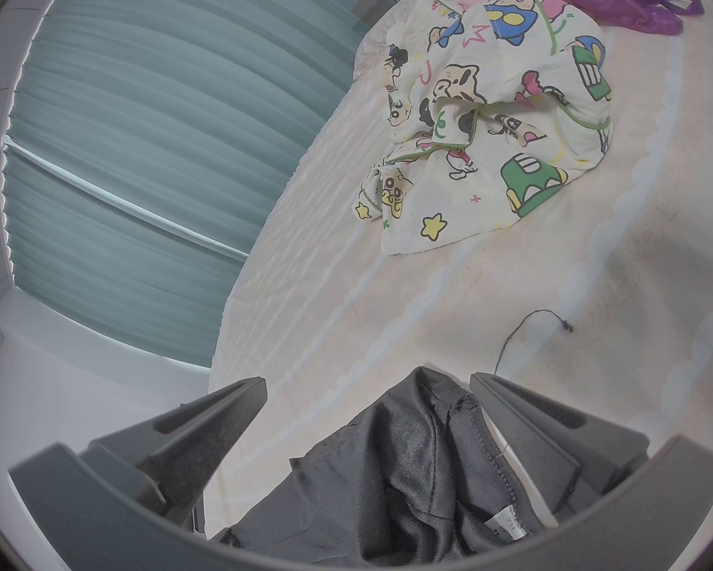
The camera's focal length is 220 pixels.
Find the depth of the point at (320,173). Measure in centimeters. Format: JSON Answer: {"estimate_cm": 56.4}
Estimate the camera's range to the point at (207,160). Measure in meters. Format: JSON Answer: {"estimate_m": 1.057}
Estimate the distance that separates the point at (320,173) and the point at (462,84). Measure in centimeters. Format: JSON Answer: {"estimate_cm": 51.5}
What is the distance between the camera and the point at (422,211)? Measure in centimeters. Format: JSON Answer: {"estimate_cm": 17.5}
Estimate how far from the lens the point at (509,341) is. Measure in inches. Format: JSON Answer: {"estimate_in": 4.5}
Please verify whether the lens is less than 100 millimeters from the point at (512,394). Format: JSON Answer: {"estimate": true}
